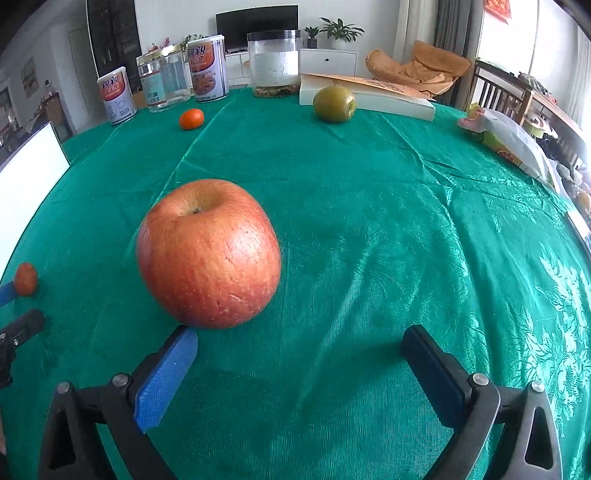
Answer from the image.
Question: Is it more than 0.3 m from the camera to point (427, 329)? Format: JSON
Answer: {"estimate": false}

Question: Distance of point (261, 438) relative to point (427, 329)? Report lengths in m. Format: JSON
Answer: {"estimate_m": 0.097}

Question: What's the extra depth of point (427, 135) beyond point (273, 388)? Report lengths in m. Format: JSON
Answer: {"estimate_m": 0.167}

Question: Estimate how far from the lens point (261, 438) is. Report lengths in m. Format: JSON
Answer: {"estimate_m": 0.076}

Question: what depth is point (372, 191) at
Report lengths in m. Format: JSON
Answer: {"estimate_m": 0.176}

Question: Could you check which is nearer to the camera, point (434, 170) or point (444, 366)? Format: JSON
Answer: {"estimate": "point (444, 366)"}

